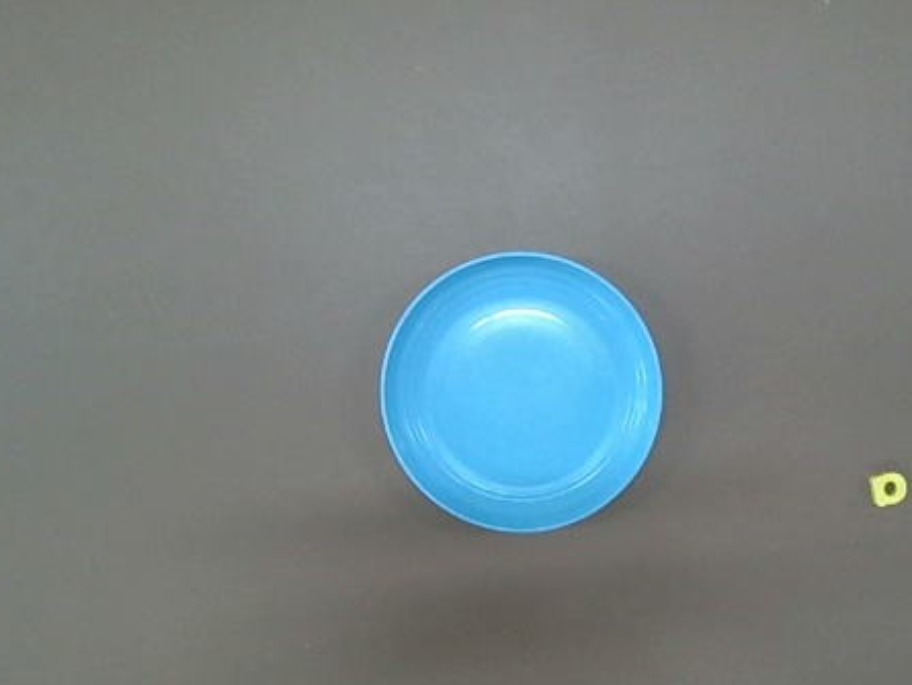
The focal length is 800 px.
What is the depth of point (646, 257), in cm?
56.8
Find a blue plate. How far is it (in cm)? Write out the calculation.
Position in the image: (523, 374)
Edge pixels: (382, 391), (660, 391)
Apparent span = 660 - 382 = 278 px
True span ≈ 19.5 cm
Distance from the camera = focal length × true span / apparent span = 800 × 19.5 / 278 = 56.1 cm
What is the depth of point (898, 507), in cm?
60.3
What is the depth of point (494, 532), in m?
0.595
